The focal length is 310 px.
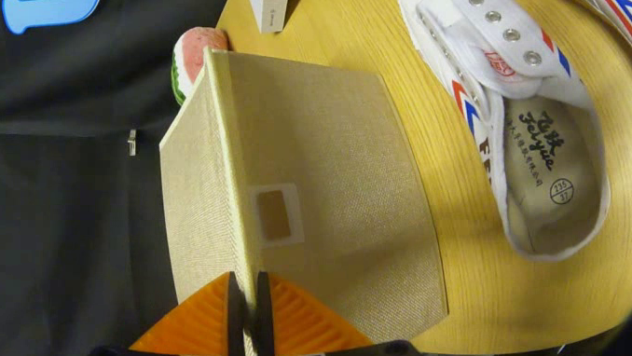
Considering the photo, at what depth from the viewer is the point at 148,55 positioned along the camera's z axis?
780 millimetres

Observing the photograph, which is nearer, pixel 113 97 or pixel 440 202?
pixel 440 202

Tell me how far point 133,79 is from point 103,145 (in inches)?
12.55

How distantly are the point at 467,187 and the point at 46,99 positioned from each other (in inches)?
47.13

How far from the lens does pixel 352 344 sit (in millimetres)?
89

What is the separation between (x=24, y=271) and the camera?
24.91 inches

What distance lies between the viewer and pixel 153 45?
748 mm

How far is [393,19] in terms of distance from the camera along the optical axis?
0.866ft

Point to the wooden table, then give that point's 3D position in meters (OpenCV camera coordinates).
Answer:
(364, 17), at (0.064, -0.201, 0.296)

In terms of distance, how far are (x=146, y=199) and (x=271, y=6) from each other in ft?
2.946

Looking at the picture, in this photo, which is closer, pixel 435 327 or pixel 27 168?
pixel 435 327

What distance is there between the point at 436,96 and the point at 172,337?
0.265 meters

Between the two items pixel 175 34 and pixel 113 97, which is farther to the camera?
pixel 113 97

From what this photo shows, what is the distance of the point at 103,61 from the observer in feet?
2.345

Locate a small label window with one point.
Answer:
(274, 214)

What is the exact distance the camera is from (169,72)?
876 millimetres

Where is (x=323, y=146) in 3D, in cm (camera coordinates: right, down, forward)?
(0.5, -2.3, 19.7)

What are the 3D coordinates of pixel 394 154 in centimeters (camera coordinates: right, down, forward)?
(6.5, -2.1, 24.4)

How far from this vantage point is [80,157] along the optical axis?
0.867 meters
